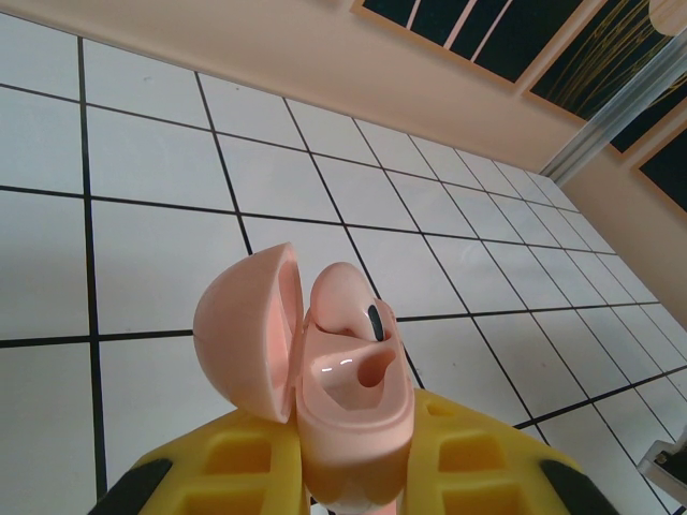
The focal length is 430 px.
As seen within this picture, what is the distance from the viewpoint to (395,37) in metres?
0.523

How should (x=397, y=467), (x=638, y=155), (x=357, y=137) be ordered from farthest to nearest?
(x=638, y=155) > (x=357, y=137) > (x=397, y=467)

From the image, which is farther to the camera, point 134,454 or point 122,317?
point 122,317

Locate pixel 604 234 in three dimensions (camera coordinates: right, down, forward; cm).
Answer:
(50.7, -4.9, 81.1)

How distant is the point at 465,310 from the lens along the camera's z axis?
388mm

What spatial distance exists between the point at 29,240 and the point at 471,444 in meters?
0.248

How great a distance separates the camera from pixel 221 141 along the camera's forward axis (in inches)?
14.59

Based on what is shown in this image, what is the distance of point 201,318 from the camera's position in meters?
0.073

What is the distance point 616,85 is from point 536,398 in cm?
67.7

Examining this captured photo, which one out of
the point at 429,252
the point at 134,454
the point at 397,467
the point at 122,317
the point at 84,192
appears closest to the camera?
the point at 397,467

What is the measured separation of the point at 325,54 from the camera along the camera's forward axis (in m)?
0.507

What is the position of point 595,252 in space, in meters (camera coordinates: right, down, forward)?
(0.408, -0.012, 0.678)

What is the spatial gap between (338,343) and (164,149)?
298mm

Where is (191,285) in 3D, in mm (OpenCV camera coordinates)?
(-92, 16, 259)

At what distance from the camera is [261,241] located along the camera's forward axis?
0.314 metres

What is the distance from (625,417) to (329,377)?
0.447 meters

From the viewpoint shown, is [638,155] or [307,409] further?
[638,155]

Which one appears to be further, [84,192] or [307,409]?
[84,192]

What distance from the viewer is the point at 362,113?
590mm

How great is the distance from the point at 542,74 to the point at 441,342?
0.540m

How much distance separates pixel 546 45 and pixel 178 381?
0.680 m

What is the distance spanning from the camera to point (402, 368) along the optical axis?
79 mm

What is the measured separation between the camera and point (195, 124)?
367mm
